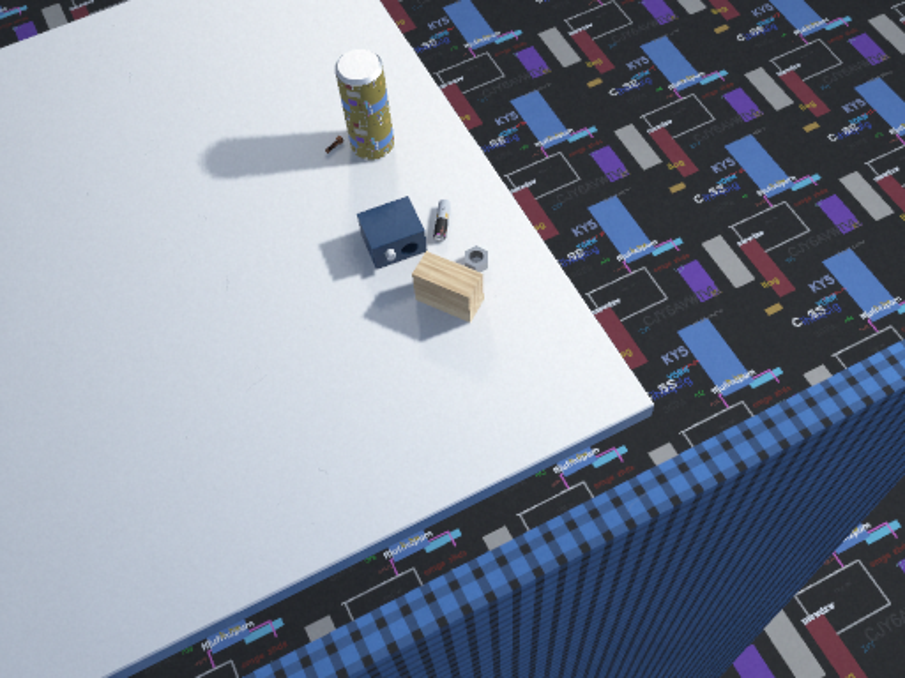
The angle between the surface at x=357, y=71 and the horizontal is 2 deg.
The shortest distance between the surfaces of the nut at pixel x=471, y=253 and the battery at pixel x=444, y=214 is 3.1 centimetres.
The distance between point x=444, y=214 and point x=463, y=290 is 13.4 centimetres.
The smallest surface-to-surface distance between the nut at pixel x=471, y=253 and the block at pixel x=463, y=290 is 2.6 centimetres.
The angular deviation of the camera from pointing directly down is 30 deg.
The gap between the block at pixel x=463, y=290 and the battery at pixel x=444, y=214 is 4.7 centimetres.
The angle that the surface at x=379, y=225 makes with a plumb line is 90 deg.
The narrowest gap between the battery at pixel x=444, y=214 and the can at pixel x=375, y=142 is 9.8 centimetres.
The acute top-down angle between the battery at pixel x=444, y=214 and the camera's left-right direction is 83 deg.
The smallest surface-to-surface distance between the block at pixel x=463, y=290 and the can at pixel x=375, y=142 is 17.8 centimetres.
